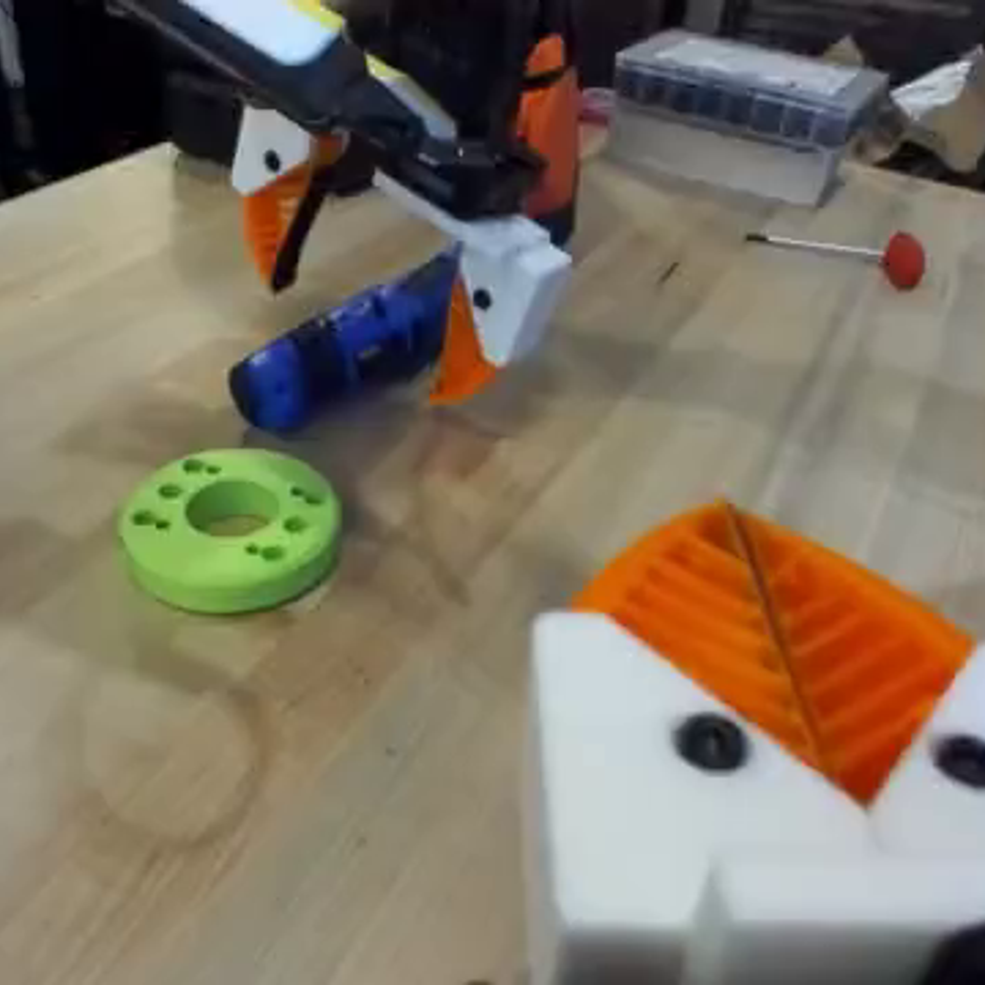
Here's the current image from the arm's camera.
the lime green disc width estimate ... 86 mm
estimated depth of the lime green disc ... 434 mm
